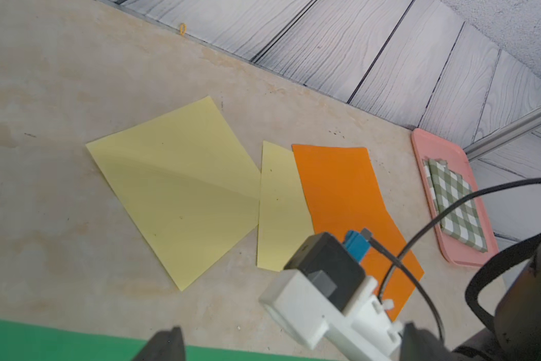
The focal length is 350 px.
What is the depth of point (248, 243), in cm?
45.6
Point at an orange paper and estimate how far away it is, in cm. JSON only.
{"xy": [338, 180], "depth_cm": 61.0}
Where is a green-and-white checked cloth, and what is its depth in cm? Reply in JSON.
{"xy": [448, 186], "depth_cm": 78.1}
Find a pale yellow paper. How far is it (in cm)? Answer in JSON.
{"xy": [180, 171], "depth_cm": 44.4}
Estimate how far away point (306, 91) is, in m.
0.66
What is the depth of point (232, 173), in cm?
48.9
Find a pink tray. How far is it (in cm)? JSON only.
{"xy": [431, 147], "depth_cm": 83.3}
